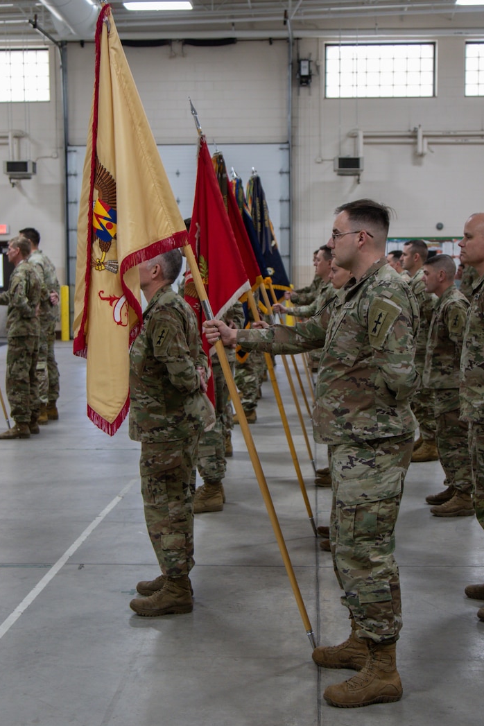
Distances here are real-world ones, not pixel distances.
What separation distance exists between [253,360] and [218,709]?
6566 millimetres

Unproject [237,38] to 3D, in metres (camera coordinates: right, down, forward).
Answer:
(-0.10, -7.39, 18.08)

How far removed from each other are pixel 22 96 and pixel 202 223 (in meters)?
16.0

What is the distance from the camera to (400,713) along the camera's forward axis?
9.69 ft

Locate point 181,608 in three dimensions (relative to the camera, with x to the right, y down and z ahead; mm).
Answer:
(-297, 1203, 3886)

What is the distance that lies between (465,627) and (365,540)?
3.64 ft

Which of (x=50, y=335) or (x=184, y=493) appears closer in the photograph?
(x=184, y=493)

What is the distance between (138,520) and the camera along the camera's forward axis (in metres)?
5.44

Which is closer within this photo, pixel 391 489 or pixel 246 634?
pixel 391 489

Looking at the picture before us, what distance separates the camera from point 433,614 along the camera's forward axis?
388 cm

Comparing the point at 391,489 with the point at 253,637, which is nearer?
the point at 391,489

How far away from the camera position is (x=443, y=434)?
5.57m

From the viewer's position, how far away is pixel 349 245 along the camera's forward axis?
311cm

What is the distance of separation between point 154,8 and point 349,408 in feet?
48.0

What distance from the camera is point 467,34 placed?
17.2 metres

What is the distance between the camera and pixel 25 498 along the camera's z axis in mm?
6063

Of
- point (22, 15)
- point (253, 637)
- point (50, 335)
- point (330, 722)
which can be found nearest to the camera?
point (330, 722)

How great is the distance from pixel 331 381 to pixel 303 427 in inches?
130

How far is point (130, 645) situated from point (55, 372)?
638cm

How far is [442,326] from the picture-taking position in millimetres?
5807

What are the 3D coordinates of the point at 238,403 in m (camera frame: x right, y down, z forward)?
(-0.01, 0.17, 3.35)

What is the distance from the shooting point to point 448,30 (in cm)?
1710

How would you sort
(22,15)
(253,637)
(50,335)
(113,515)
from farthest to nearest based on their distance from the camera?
(22,15), (50,335), (113,515), (253,637)
